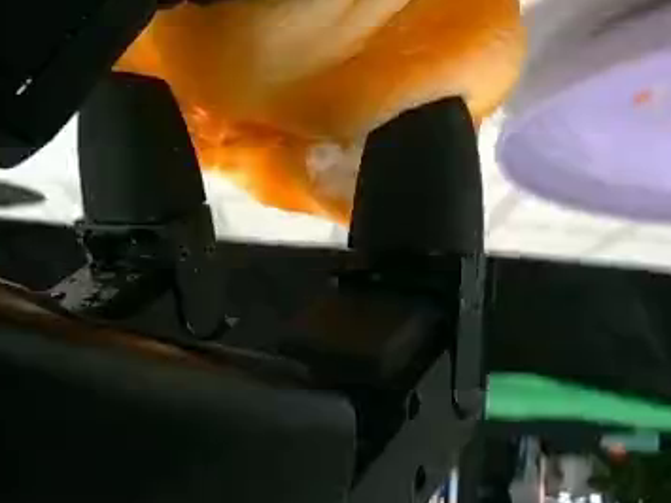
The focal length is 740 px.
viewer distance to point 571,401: 849 millimetres
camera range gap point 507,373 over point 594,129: 499 millimetres
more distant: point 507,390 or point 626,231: point 507,390
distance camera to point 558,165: 292 millimetres
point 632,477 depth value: 4090 millimetres
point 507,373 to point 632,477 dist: 3799 millimetres
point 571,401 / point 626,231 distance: 453 millimetres
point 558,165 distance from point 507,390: 573 millimetres
